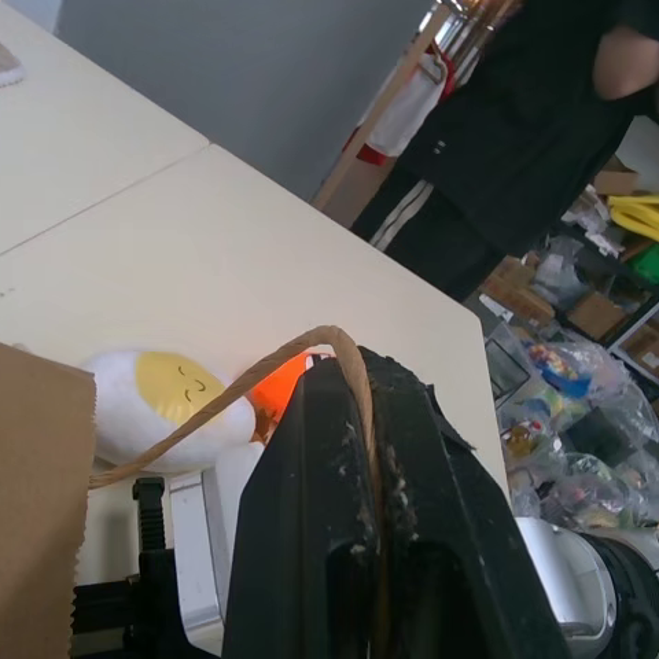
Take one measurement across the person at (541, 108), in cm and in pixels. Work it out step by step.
True span: about 29.2 cm
Edges: (489, 42), (594, 175)
Span in pixels = sqrt((594 - 489)^2 + (175 - 42)^2) = 169 px
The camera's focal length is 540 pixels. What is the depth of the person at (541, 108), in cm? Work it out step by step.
Depth = focal length * true span / span in pixels = 540 * 29.2 / 169 = 93.3 cm
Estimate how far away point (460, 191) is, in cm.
92.7
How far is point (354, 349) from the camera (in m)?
0.085
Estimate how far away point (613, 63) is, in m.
0.837
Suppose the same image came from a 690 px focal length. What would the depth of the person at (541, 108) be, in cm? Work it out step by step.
Depth = focal length * true span / span in pixels = 690 * 29.2 / 169 = 119.2 cm
